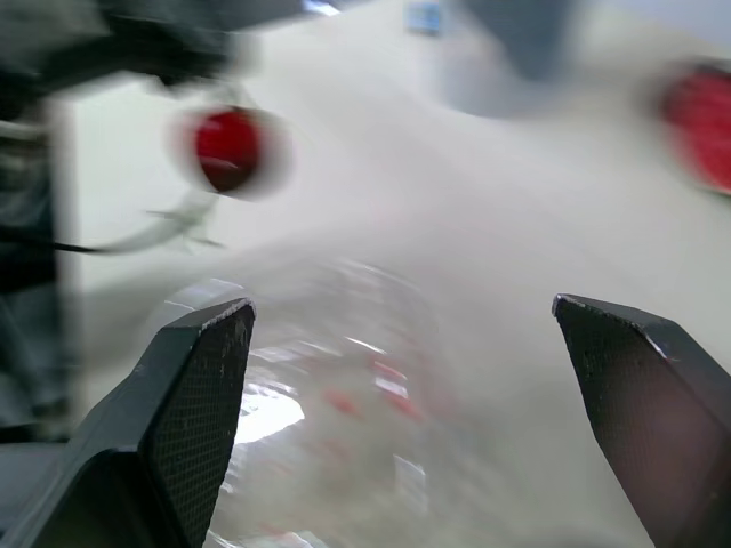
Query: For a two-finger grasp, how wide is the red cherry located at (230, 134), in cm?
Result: 2.2 centimetres
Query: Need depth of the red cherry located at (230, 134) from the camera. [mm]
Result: 151 millimetres
